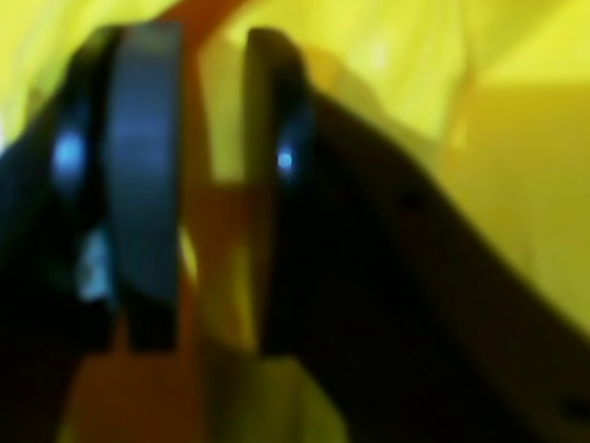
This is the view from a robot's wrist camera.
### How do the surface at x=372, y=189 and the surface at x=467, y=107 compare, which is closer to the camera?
surface at x=372, y=189

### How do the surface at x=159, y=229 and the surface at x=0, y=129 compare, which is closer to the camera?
surface at x=159, y=229

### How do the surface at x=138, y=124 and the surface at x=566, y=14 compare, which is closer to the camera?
surface at x=138, y=124

